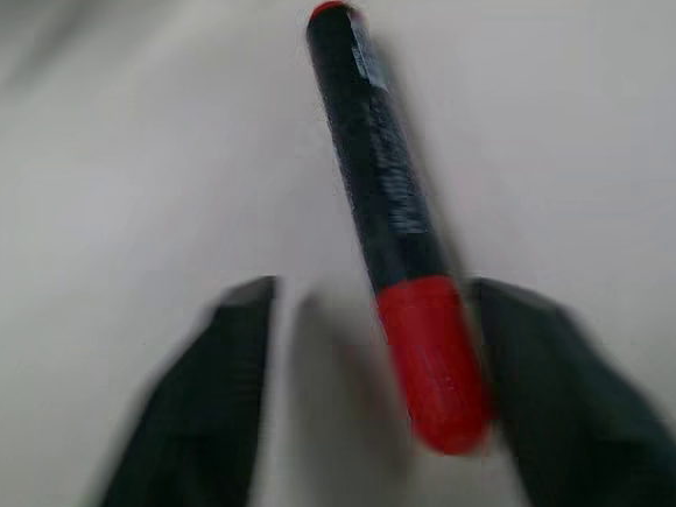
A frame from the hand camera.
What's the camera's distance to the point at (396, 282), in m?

~0.097m

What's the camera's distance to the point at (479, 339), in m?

~0.096m

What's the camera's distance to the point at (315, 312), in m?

~0.110m

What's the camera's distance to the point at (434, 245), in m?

~0.101m

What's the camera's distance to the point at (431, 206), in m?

~0.120m

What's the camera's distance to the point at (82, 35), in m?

~0.165m

